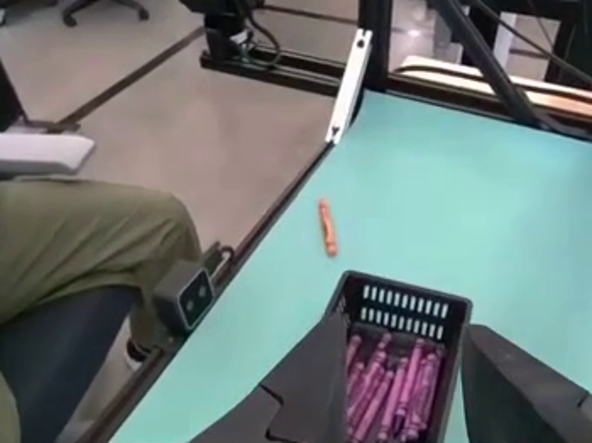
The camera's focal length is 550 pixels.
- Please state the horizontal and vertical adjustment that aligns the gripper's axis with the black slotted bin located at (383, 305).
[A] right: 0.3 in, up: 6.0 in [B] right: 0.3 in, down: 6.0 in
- [B] right: 0.3 in, down: 6.0 in
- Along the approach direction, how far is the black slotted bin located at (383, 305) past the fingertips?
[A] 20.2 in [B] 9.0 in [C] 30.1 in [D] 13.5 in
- [D] 13.5 in
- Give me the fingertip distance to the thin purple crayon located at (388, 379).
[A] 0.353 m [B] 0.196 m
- [A] 0.353 m
